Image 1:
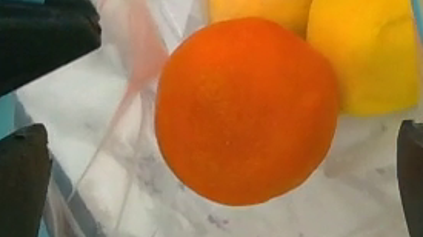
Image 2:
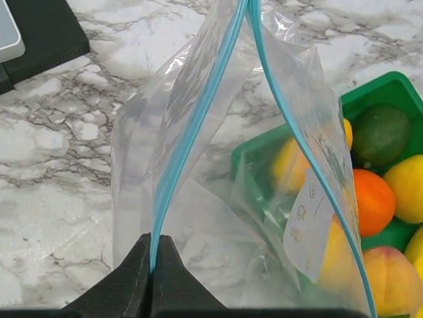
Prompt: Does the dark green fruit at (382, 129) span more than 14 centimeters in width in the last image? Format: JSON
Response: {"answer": false}

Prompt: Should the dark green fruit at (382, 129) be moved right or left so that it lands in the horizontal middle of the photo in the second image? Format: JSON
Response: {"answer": "left"}

